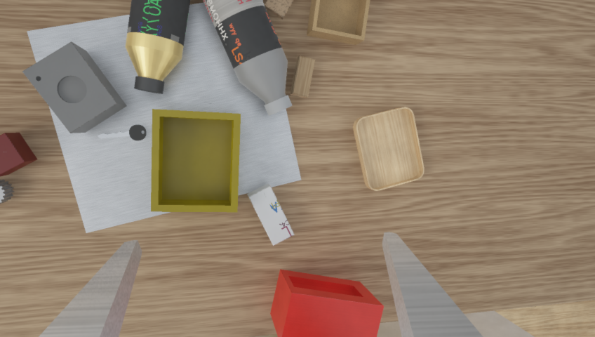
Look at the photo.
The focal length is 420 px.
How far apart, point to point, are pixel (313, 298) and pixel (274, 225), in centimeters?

about 10 centimetres

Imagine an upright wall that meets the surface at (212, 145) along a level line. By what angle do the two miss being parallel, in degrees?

about 90°

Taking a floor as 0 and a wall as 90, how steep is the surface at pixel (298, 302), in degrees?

about 0°

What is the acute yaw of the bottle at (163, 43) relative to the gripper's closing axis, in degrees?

about 79°

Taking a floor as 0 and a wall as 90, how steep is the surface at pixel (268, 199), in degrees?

about 0°

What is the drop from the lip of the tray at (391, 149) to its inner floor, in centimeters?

about 1 centimetre

